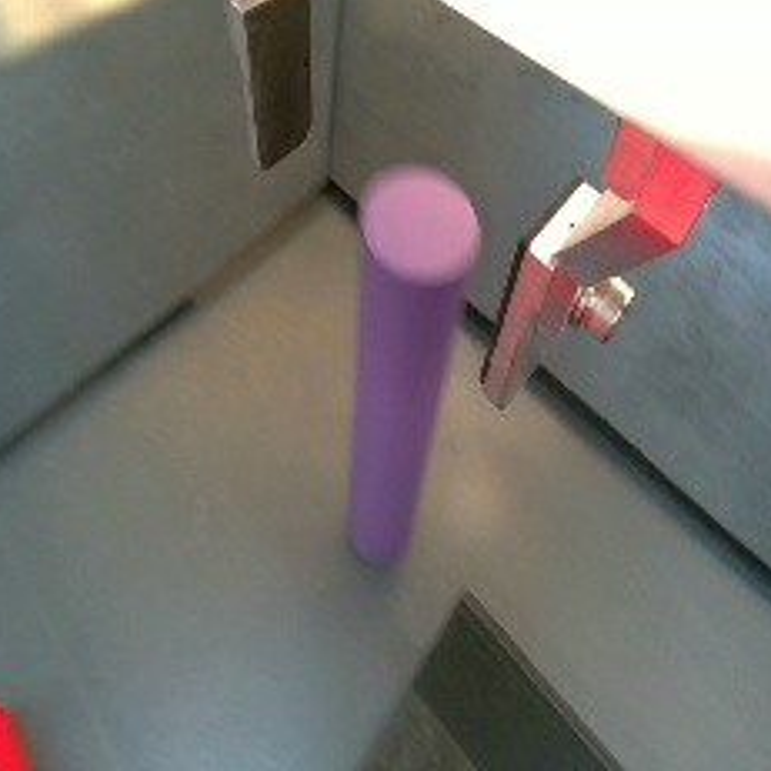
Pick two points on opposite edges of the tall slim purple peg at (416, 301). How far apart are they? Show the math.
Real size ≈ 13.5 cm
Edges: (408, 540), (422, 166)
Size in pixels = sqrt((422 - 408)^2 + (540 - 166)^2) = 374 px
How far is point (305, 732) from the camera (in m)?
0.217
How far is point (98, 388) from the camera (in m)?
0.294
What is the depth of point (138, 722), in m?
0.217
